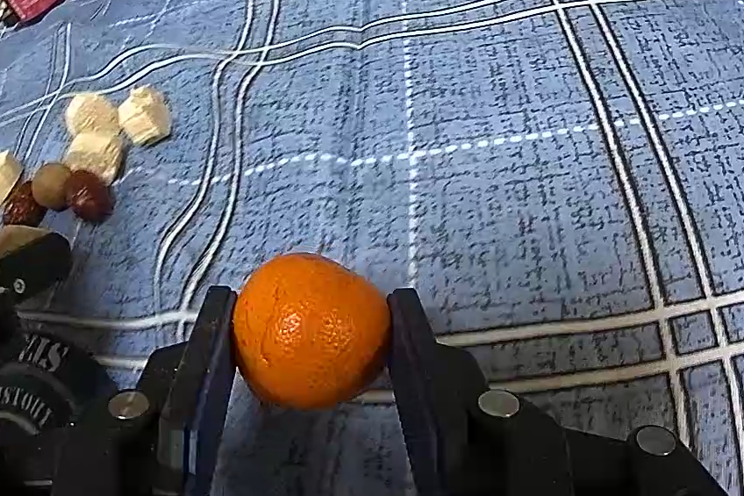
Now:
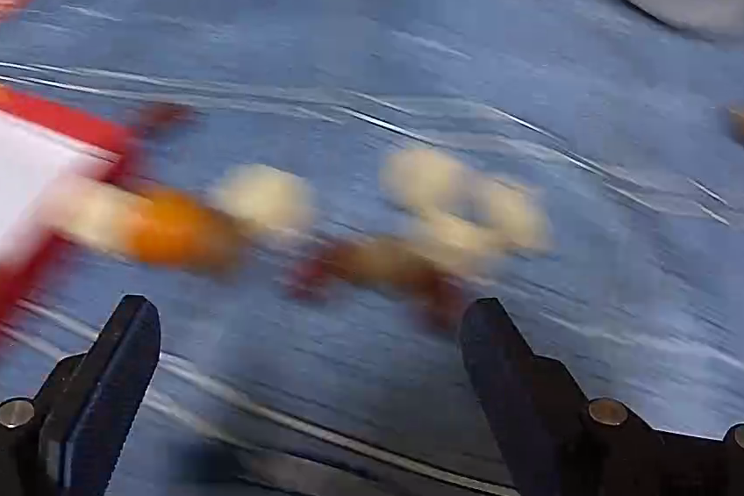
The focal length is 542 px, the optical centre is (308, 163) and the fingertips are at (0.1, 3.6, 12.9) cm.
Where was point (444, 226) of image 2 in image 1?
[90, 142]
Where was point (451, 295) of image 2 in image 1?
[98, 190]
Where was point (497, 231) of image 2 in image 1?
[120, 131]
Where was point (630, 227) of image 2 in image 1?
[248, 87]
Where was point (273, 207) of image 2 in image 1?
out of view
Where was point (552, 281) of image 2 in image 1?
[170, 154]
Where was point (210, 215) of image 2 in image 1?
out of view
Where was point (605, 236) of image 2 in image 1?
[221, 103]
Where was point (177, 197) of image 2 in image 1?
out of view
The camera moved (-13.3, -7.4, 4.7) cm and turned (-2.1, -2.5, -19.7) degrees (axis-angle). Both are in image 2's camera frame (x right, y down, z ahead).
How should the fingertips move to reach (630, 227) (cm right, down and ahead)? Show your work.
In image 1: (248, 87)
Lens distortion: too large to triangulate
Estimated depth: about 19.3 cm
Right of the camera: about 13.2 cm
Down from the camera: about 2.6 cm
From the fingertips = (right, down, depth) - fingertips = (13.2, 2.6, 19.3) - (0.1, 3.6, 12.9) = (13.1, -1.0, 6.4) cm
Between the fingers? no
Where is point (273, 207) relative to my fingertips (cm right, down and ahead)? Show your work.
In image 1: out of view, so can't triangulate
Estimated depth: about 21.0 cm
Right of the camera = (x - centre x) * depth / focal length = (273 - 308) * 21.0 / 542 = -1.4 cm
Down from the camera = (y - centre y) * depth / focal length = (207 - 163) * 21.0 / 542 = 1.7 cm
From the fingertips = (right, down, depth) - fingertips = (-1.4, 1.7, 21.0) - (0.1, 3.6, 12.9) = (-1.5, -1.9, 8.1) cm
Between the fingers? no
